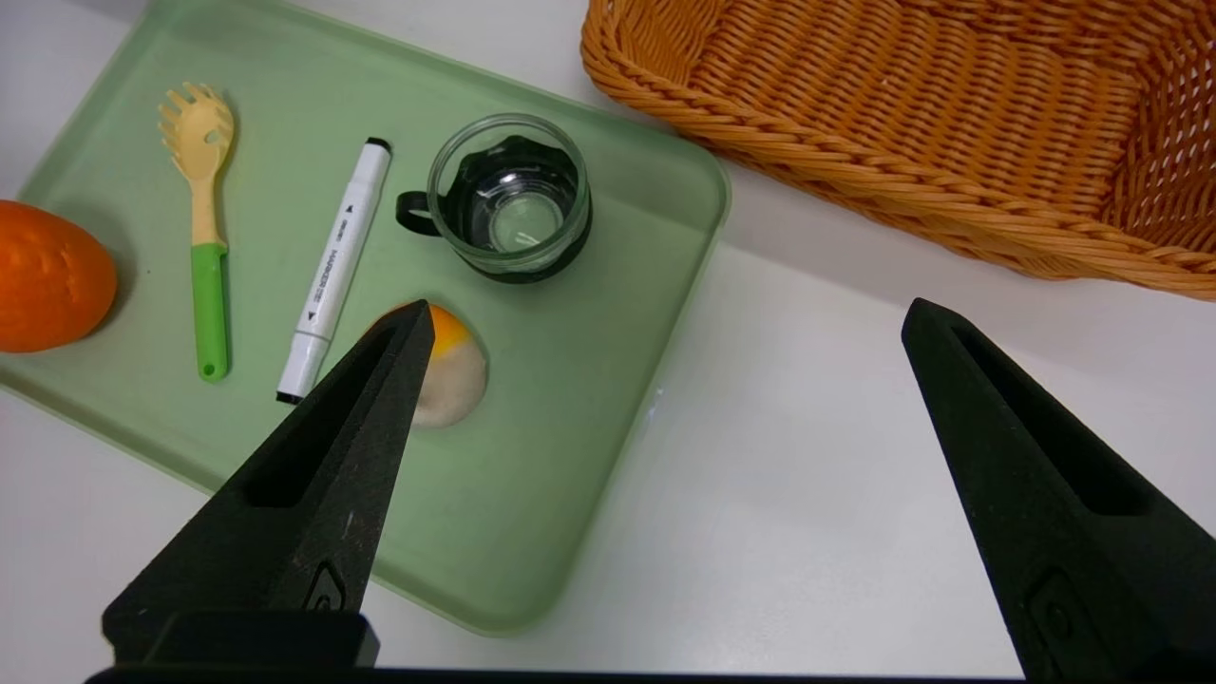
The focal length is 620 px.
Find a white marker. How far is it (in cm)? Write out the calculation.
Location: (331, 281)
Opposite edges: (290, 403), (379, 138)
Size in the image = sqrt((379 - 290)^2 + (403 - 138)^2) = 280 px
Actual size: about 15.2 cm
Depth = focal length * actual size / size in the image = 620 * 15.2 / 280 = 33.7 cm
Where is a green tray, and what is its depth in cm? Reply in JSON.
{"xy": [327, 86], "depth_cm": 37.1}
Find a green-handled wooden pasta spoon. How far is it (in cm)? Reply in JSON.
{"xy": [196, 122], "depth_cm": 36.3}
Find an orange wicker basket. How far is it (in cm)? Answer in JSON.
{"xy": [998, 122], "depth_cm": 32.2}
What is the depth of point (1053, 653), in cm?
7.5
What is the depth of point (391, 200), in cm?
35.0
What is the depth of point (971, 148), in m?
0.321
